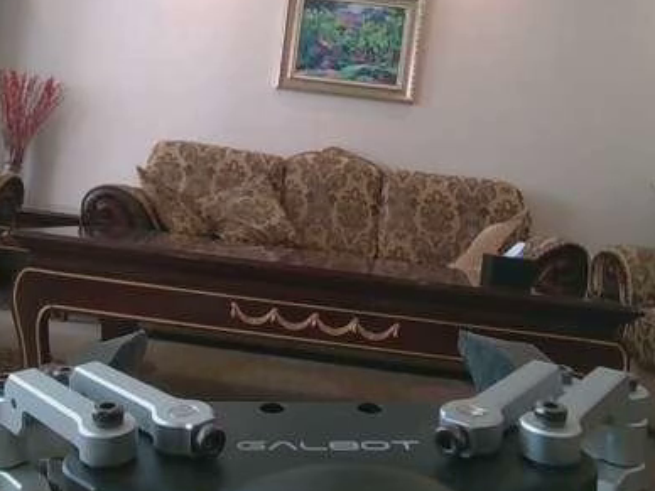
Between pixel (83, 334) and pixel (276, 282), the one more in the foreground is pixel (276, 282).
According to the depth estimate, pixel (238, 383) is 2.5 metres from the camera.
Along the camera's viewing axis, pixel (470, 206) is 3.6 metres out.
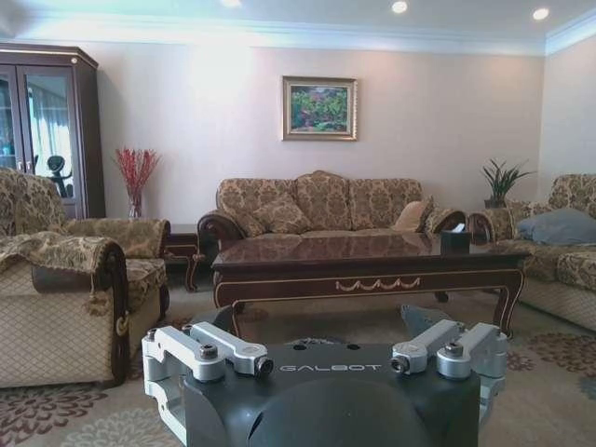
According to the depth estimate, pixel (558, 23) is 3.8 metres from the camera.
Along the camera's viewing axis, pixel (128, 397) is 1.5 metres out.
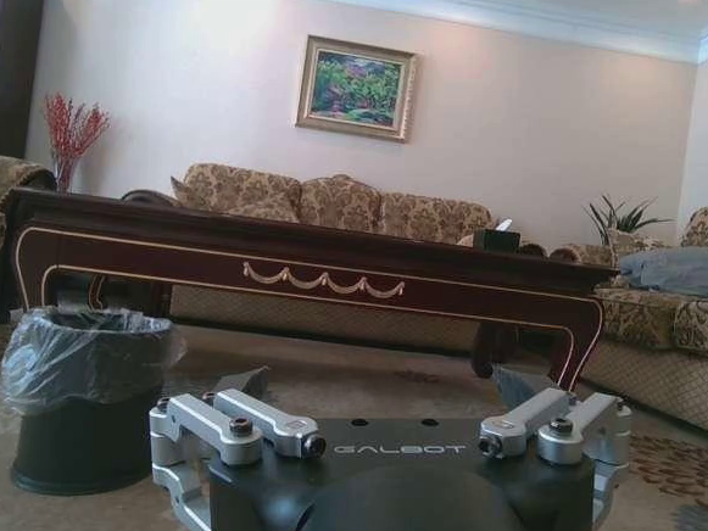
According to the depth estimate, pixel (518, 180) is 3.5 metres from the camera.
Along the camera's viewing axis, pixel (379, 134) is 3.4 metres out.
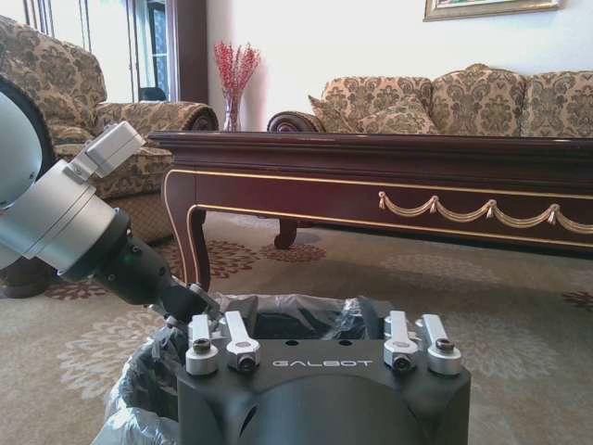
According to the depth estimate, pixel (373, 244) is 1.8 metres from the camera.
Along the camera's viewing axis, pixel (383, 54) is 2.7 metres out.
